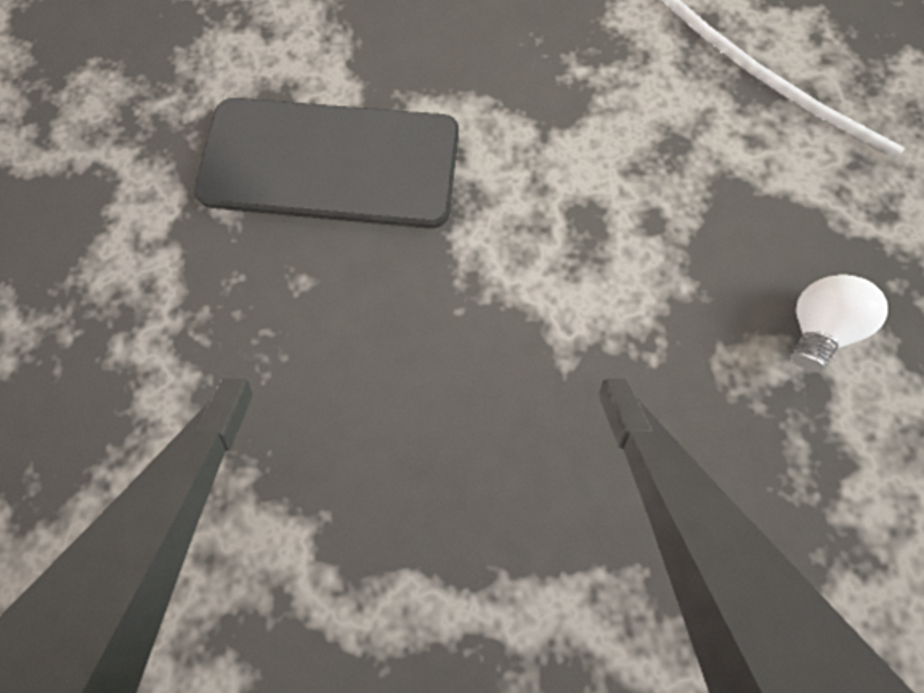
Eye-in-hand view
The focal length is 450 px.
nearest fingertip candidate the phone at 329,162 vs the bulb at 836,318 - the phone
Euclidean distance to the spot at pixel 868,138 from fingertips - 290 mm
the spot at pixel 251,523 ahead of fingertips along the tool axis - 21 mm
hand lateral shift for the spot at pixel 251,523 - left: 86 mm
